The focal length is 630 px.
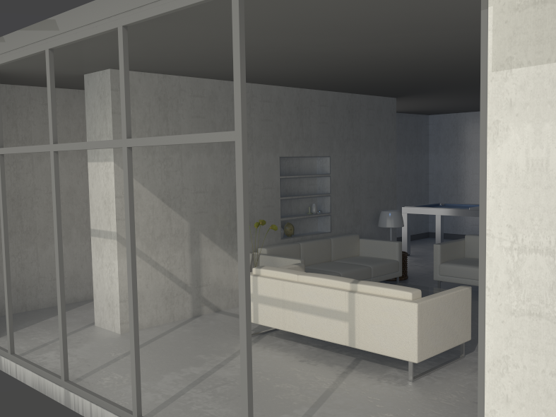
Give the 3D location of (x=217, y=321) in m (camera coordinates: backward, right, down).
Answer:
(-6.37, -0.62, 1.16)

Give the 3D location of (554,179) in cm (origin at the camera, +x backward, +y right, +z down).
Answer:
(-199, 87, -9)

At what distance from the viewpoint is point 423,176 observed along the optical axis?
12702 mm

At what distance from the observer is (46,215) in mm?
7107

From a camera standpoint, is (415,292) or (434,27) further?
(415,292)

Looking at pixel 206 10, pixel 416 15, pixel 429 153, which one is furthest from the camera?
pixel 429 153

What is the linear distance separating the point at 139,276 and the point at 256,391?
2.17m

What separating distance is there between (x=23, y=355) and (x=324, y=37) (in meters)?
3.63

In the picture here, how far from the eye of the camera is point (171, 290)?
6377 mm

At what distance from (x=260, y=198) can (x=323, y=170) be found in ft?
4.21

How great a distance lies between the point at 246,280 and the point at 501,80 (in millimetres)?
1546

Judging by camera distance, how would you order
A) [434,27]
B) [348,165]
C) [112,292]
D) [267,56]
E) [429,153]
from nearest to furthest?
[434,27] → [267,56] → [112,292] → [348,165] → [429,153]

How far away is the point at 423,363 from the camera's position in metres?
4.96

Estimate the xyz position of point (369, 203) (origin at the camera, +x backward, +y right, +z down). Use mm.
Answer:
(-8705, 1265, -73)

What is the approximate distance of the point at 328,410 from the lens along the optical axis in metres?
4.06

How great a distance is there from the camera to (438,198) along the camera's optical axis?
1274 centimetres

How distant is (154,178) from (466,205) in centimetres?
642

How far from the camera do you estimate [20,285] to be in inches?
273

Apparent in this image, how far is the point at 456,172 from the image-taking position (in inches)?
489

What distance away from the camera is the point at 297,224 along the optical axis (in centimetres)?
800

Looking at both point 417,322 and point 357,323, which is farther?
point 357,323

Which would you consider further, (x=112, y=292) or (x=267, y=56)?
(x=112, y=292)

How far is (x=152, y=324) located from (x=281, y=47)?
303 cm
